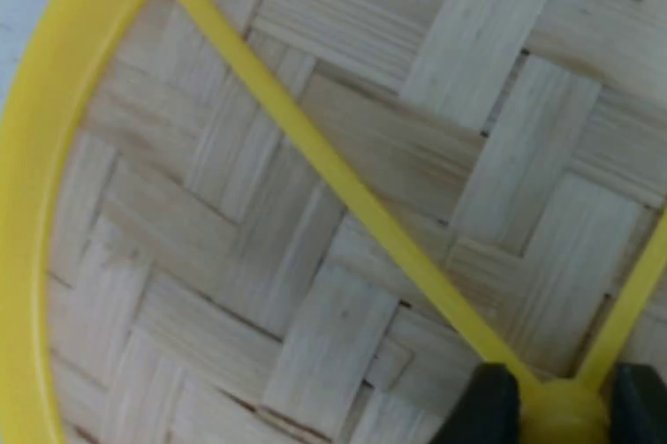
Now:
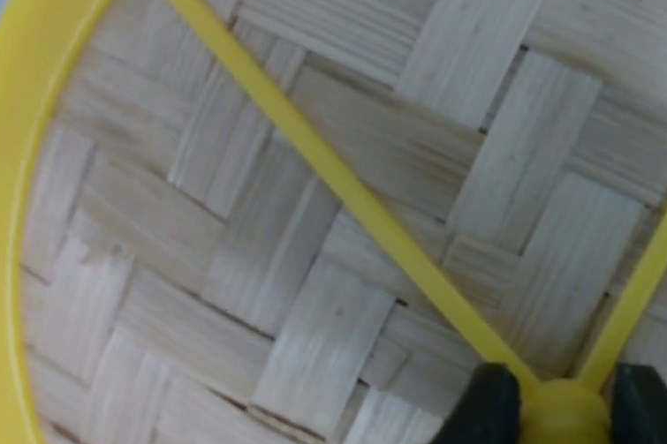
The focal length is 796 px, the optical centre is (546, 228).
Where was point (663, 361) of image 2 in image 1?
moved
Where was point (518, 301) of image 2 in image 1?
moved
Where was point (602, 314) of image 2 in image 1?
moved
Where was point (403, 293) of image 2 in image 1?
moved
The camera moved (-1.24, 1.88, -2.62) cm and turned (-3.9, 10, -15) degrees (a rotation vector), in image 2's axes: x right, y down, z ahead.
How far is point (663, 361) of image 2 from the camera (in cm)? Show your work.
Match in image 1: it moved, so can't triangulate
Depth ≈ 11.5 cm
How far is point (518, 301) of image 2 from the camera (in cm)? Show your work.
Match in image 1: it moved, so can't triangulate
Depth ≈ 11.1 cm
